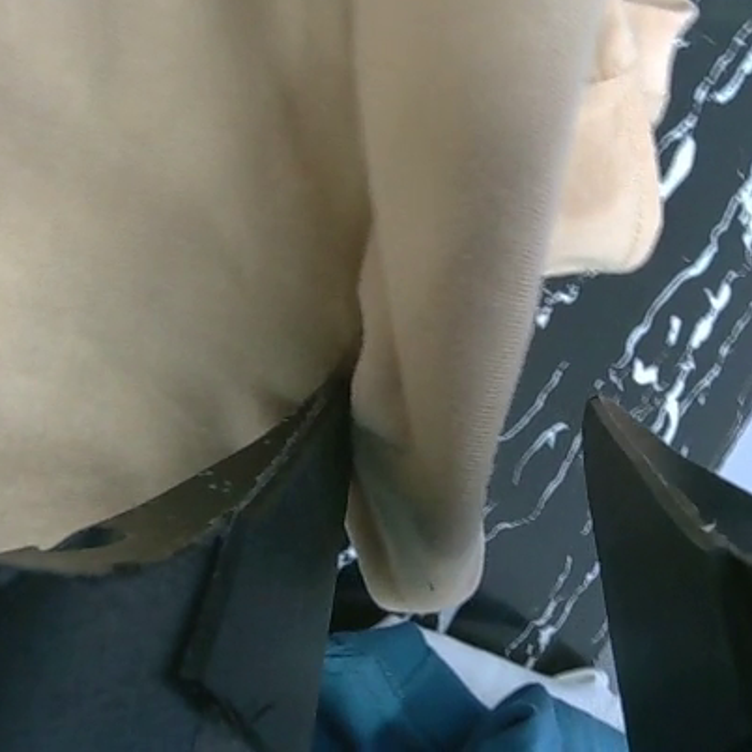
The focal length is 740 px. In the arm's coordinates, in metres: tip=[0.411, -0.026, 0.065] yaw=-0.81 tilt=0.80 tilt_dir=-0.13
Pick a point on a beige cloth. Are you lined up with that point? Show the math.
Beige cloth: pixel (225, 126)
Where the gripper would land if it went straight down: (466, 412)
Gap right in the picture ≈ -0.027 m
Gap up in the picture ≈ 0.055 m
Picture right, in the arm's axes = (cos(yaw), sin(yaw)) = (cos(-0.81), sin(-0.81)) = (0.689, -0.724)
Picture up, in the arm's axes = (-sin(yaw), cos(yaw)) = (0.724, 0.689)
Move = gap right × picture right + gap up × picture up = -0.027 × (0.689, -0.724) + 0.055 × (0.724, 0.689) = (0.021, 0.057) m
New position = tip + move = (0.411, -0.026) + (0.021, 0.057) = (0.432, 0.031) m
Length of the move = √(0.021² + 0.057²) = 0.061 m
Lined up (within 0.02 m)? 0.061 ≥ 0.02, so no
